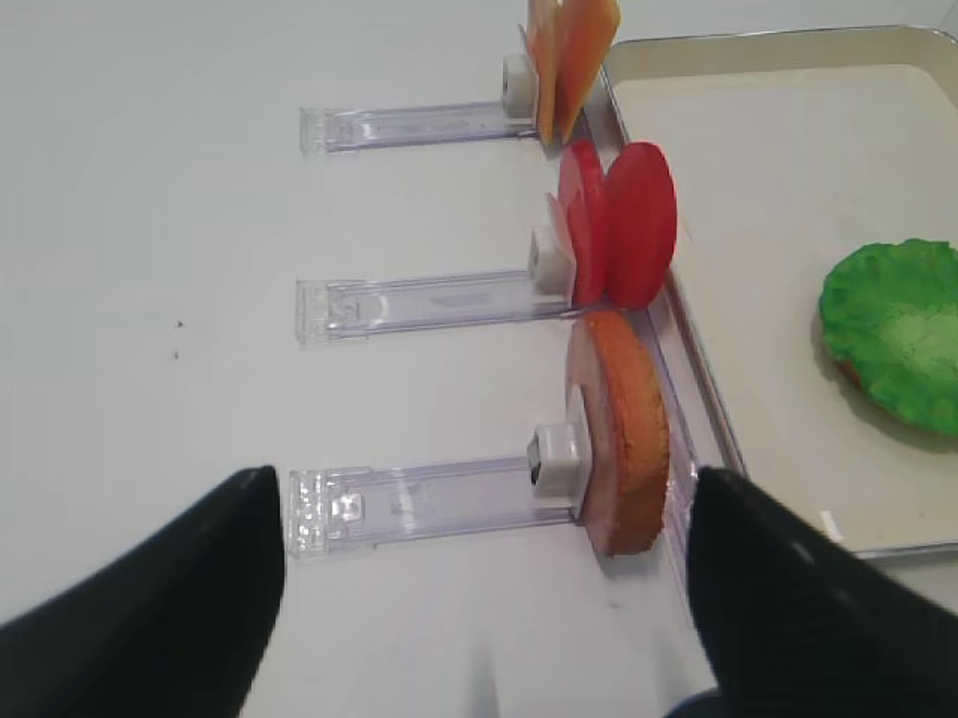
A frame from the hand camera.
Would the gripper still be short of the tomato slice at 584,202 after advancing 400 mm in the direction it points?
no
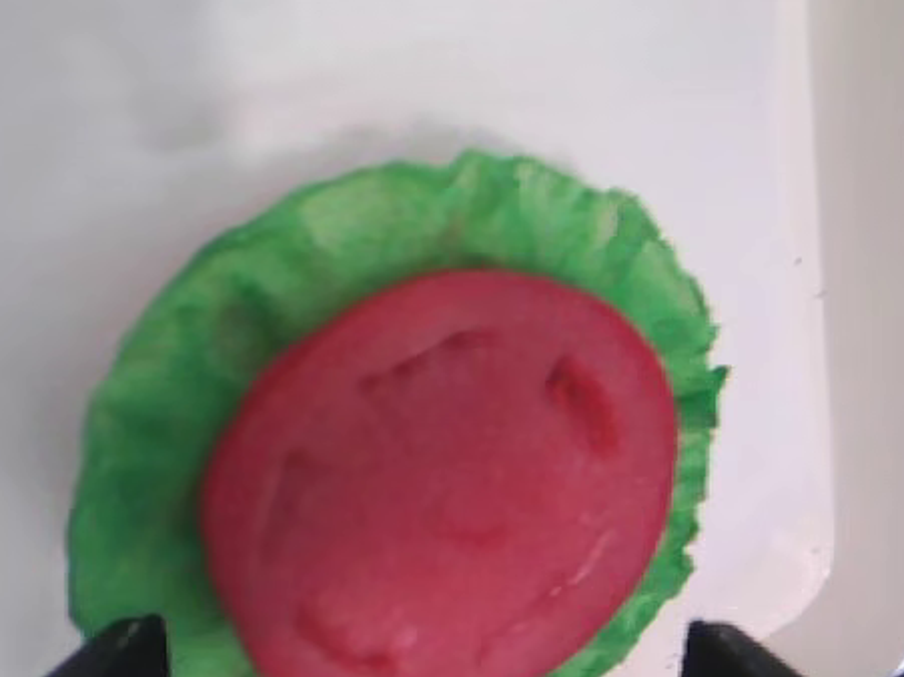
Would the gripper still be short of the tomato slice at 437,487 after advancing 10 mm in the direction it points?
yes
